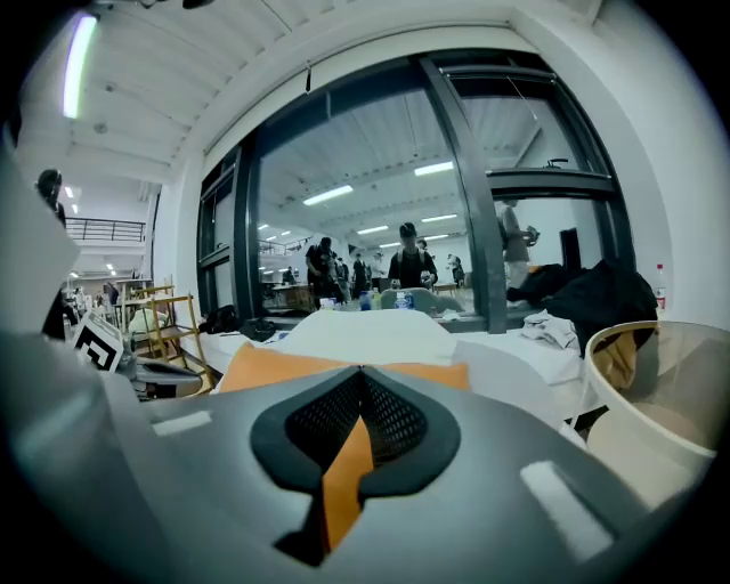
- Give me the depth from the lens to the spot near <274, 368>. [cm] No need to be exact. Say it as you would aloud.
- thirty centimetres
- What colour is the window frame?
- The window frame is dark grey or black.
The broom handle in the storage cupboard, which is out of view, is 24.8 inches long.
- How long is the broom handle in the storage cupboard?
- 24.8 inches
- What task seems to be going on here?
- It isn't clear, but the camera seems to be held up to a chair-like grey surface by a window, perhaps to handle the things around it.
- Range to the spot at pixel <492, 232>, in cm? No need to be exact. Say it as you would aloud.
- fifty-eight centimetres
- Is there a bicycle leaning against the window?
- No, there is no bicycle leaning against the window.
